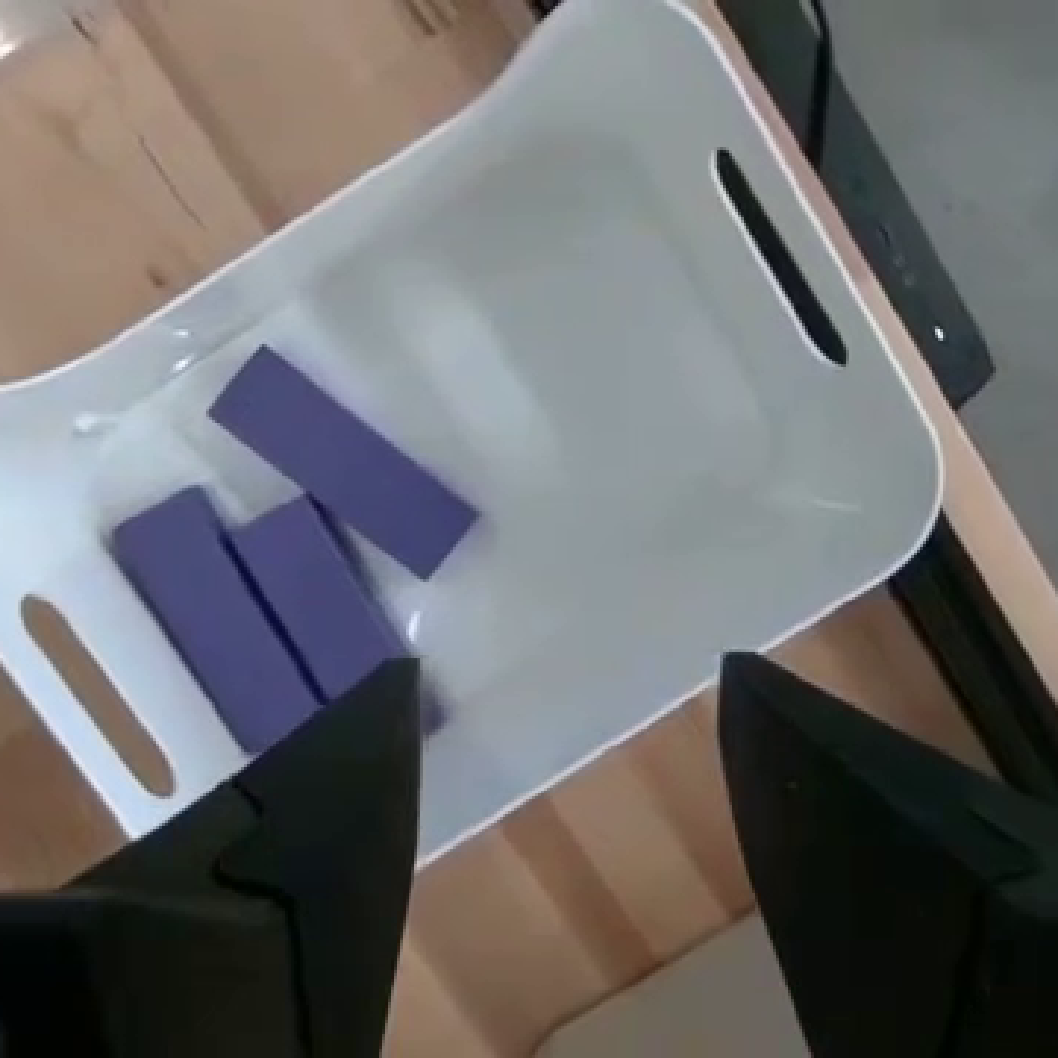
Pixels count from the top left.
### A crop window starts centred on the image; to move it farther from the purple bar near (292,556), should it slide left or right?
Right.

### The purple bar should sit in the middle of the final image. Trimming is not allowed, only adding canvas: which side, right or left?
Left.

